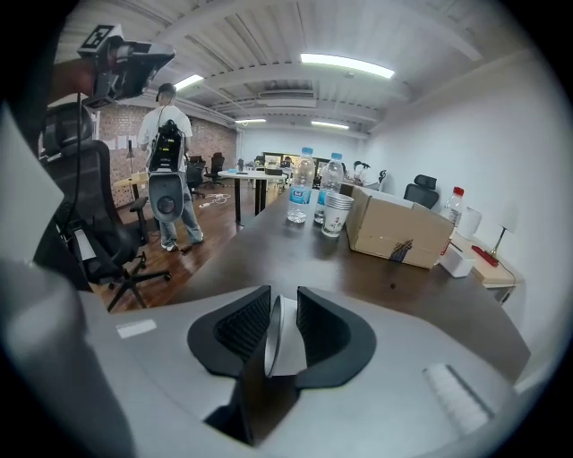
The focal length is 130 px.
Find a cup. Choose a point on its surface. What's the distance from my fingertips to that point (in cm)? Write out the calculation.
Where the fingertips would meet: pixel (278, 286), depth ≈ 10.7 cm
Cup: pixel (337, 204), depth ≈ 30.4 cm
Ahead = object depth - fingertip depth = 30.4 - 10.7 = 19.7 cm
Right of the fingertips ≈ 12.6 cm
Down from the fingertips ≈ -9.8 cm
Distance = sqrt(ahead^2 + right^2 + down^2) = sqrt(19.7^2 + 12.6^2 + (-9.8)^2) = 25.4 cm
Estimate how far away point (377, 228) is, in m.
0.25
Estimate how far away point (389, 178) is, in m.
2.43
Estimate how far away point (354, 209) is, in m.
0.35
